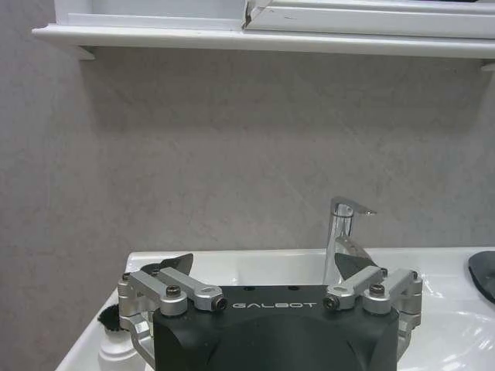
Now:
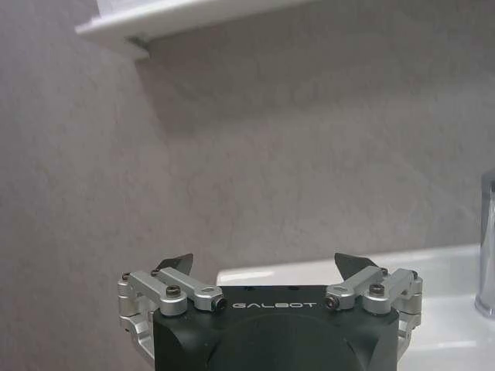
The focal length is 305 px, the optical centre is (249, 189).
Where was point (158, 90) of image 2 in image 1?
[98, 89]
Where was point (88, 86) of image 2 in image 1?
[29, 72]
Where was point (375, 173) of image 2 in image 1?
[266, 187]
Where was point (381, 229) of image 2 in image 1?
[266, 230]
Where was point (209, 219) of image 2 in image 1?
[128, 207]
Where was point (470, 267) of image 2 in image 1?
[322, 264]
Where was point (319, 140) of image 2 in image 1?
[227, 155]
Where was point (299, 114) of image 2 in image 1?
[215, 132]
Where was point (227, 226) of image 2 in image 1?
[143, 214]
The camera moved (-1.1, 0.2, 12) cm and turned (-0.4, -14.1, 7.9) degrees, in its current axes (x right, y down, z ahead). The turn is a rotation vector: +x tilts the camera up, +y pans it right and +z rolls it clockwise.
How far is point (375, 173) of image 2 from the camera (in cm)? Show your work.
Same point in image 1: (266, 187)
Lens distortion: small
Without the rotation = (266, 187) rotated by (0.4, 14.1, -7.9) degrees = (343, 177)
Parallax in x = 343 - 375 = -32 px
Pixels from centre = 343 - 249 = 94 px
Depth = (focal length · move right - pixels from centre · move ahead) / parallax = (305 · (-1.1) - 94 · 12) / (-32) = (-335.5 - 1128) / (-32) = -1463.5 / (-32) = 45.7 cm
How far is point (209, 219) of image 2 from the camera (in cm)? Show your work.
Same point in image 1: (128, 207)
Lens distortion: small
Without the rotation = (128, 207) rotated by (0.4, 14.1, -7.9) degrees = (212, 214)
Parallax in y = 214 - 219 = -5 px, too small to triangulate
Estimated depth ≈ 50.8 cm
